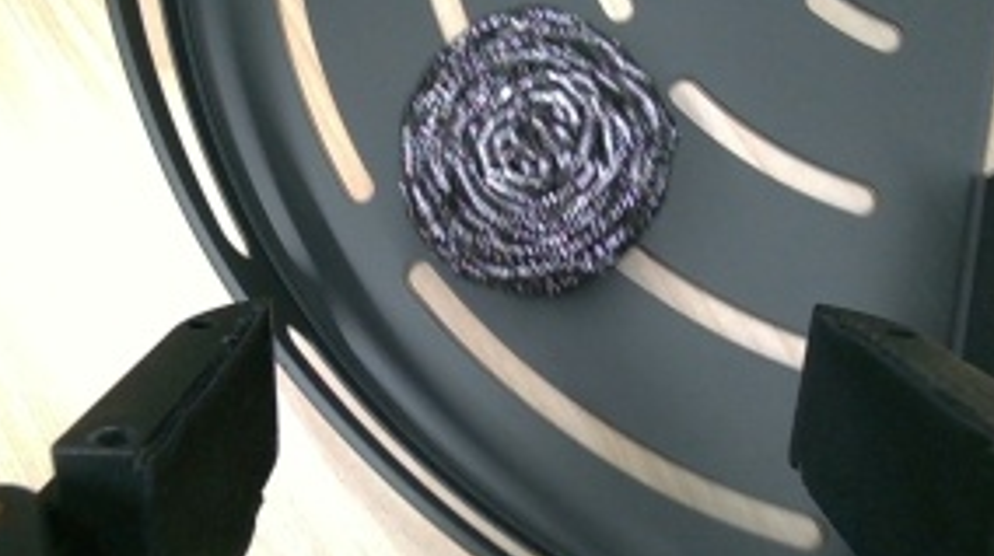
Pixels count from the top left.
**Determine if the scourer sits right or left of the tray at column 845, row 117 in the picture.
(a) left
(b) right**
(a)

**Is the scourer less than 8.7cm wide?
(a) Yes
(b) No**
(a)

